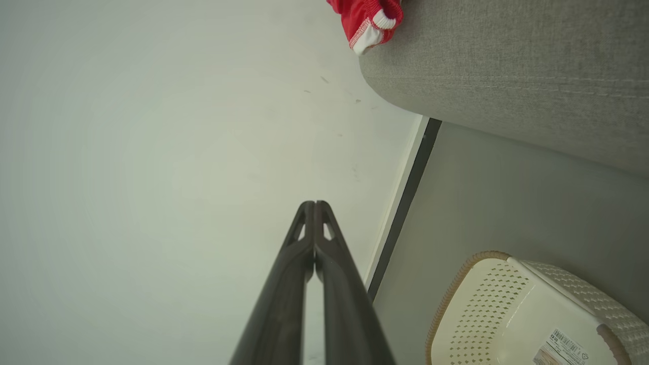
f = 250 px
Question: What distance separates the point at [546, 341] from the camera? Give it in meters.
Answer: 0.386 m.

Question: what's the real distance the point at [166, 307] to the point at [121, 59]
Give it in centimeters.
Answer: 72.6 cm.

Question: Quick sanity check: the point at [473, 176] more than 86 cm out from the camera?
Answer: No.

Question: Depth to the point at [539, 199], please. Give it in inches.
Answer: 16.5 in.

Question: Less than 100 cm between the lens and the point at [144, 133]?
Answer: Yes.

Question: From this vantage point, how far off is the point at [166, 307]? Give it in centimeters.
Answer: 79.6 cm.

